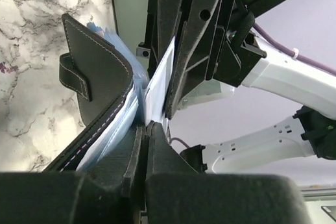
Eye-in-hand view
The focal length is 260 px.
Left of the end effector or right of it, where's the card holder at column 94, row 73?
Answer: left
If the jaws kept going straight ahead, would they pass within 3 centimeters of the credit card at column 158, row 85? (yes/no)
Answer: yes
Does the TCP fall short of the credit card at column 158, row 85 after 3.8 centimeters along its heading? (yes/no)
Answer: no
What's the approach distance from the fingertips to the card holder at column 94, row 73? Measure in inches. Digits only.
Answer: 1
